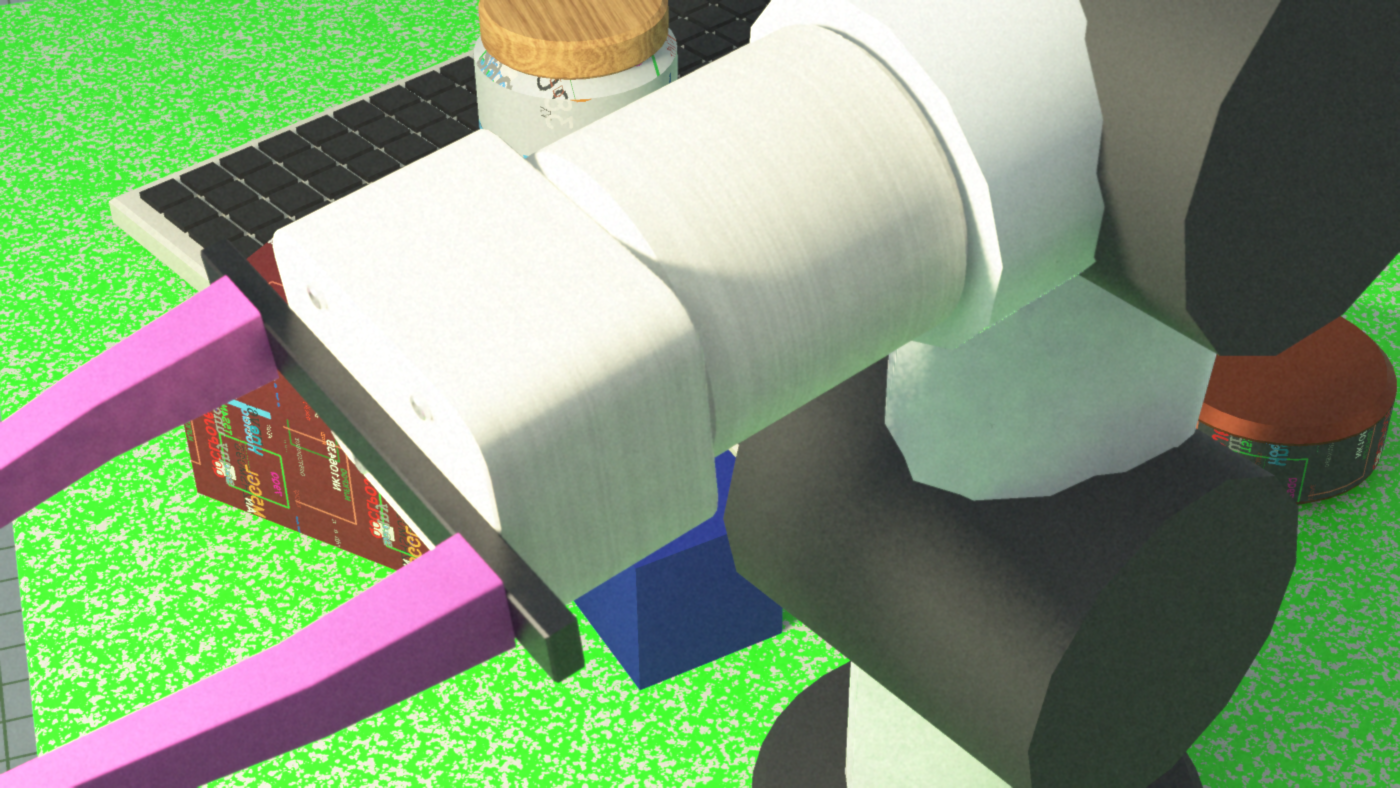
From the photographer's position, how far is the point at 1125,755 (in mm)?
527

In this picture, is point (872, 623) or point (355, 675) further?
point (872, 623)

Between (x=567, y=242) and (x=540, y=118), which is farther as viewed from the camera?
(x=540, y=118)

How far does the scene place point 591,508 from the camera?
0.36 meters

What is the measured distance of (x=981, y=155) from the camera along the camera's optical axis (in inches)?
14.78

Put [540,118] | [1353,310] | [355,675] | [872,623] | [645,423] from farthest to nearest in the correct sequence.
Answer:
1. [1353,310]
2. [540,118]
3. [872,623]
4. [645,423]
5. [355,675]

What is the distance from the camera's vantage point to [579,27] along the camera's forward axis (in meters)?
0.75

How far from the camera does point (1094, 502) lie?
19.23 inches

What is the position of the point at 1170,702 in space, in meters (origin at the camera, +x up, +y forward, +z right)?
(-0.076, 0.529, 0.115)

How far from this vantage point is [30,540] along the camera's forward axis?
2.434ft

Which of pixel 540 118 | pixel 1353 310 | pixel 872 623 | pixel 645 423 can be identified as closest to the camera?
pixel 645 423

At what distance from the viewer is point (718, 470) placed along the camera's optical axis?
687 mm

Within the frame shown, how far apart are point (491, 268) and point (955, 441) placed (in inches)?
6.79

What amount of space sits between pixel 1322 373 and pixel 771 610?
0.22m

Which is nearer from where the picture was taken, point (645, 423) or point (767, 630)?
point (645, 423)

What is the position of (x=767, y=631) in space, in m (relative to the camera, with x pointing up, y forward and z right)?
(-0.077, 0.699, 0.022)

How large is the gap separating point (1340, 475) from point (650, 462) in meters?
0.45

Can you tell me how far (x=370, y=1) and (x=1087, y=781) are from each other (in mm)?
653

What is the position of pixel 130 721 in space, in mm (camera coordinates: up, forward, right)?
(-49, 322, -85)

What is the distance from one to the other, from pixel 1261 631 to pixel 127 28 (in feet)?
2.23

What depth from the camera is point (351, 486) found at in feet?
2.34

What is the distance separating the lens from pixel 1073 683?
0.49m

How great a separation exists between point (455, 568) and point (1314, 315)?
0.19 m
